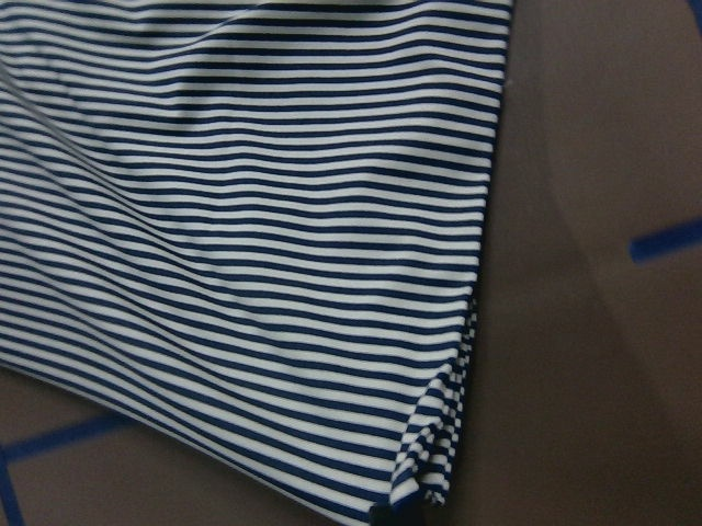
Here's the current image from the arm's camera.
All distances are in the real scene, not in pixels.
The straight-line distance between the spot at column 227, row 395 and the spot at column 346, row 401 is 0.06 metres.
The straight-line distance between the spot at column 104, row 464 and the spot at column 178, row 355 is 0.08 metres.
The straight-line distance between the spot at column 182, row 75 and the spot at column 157, row 429 is 0.18 metres.
The picture puts the spot at column 182, row 75 at a depth of 0.26 metres.
